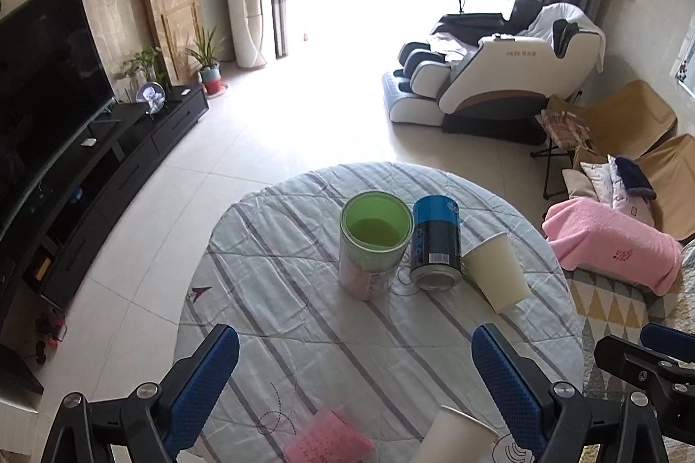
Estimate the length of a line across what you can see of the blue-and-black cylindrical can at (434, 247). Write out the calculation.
True size ≈ 12.2 cm
Edge pixels: (432, 196), (436, 290)
Size in the image = √((436 − 432)² + (290 − 196)²) = 94 px
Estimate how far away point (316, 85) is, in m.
2.04
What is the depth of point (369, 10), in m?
2.56
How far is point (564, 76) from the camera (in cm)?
130.3
